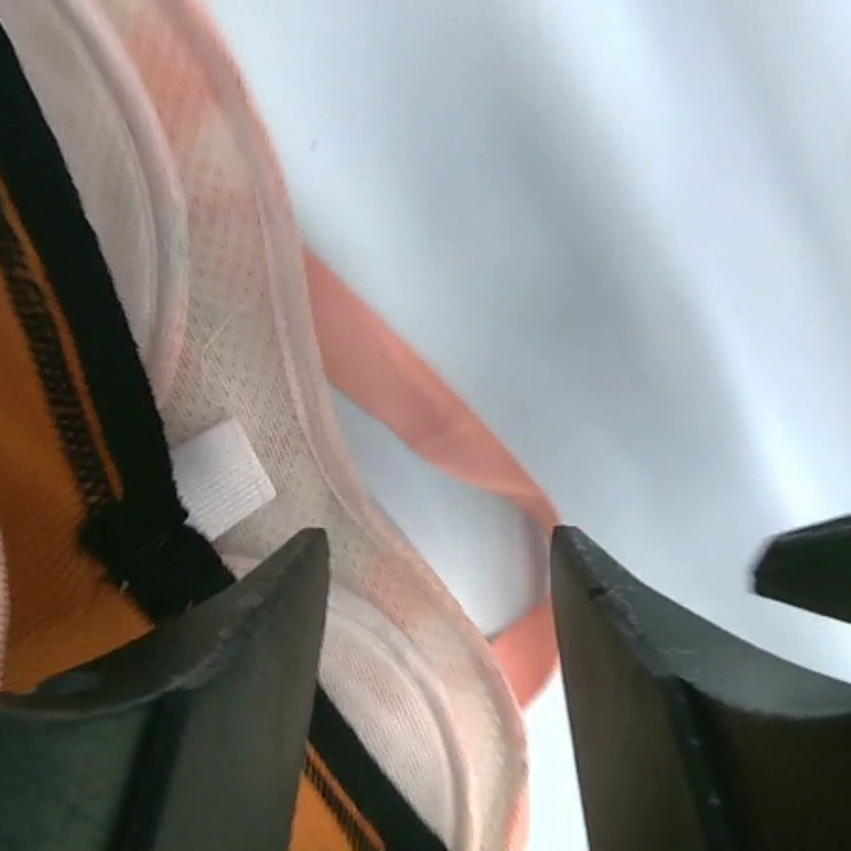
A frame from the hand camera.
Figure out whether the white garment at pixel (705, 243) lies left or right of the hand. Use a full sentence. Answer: Relative to the end effector, the white garment at pixel (705, 243) falls on the right.
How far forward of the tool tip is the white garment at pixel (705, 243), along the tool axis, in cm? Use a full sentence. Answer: Moving straight along its axis, the tool tip reaches the level of the white garment at pixel (705, 243) after 10.5 centimeters.
